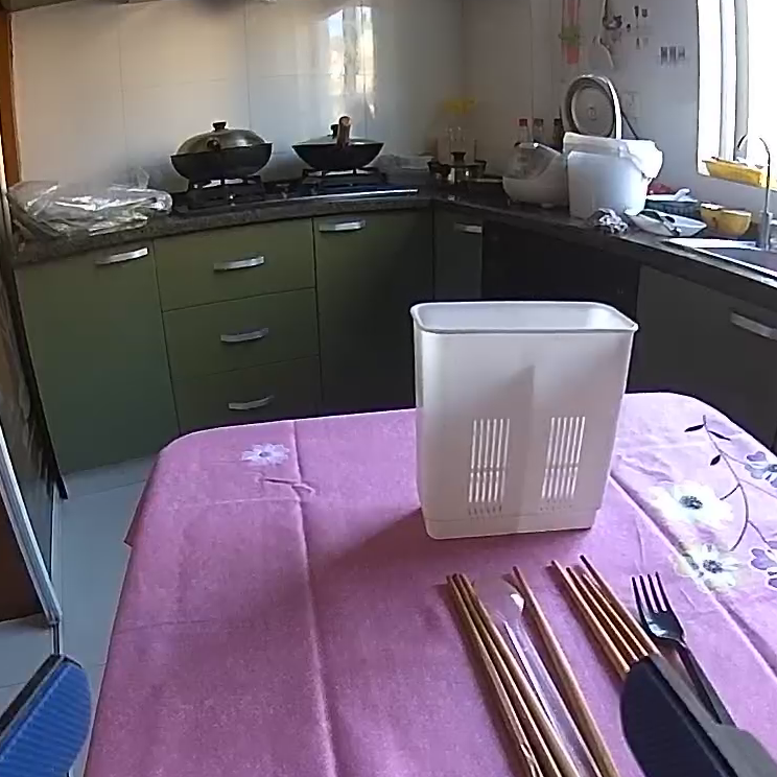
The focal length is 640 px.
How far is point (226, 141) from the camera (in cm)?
171.9
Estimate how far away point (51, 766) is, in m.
0.089
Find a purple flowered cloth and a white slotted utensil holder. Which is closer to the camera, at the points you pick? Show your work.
Purple flowered cloth: pixel (278, 742), depth ≈ 31.5 cm
White slotted utensil holder: pixel (518, 418), depth ≈ 40.8 cm
Compare the depths: 31.5 < 40.8
Answer: purple flowered cloth
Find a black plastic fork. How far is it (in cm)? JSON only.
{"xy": [659, 611], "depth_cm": 37.8}
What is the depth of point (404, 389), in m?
2.182
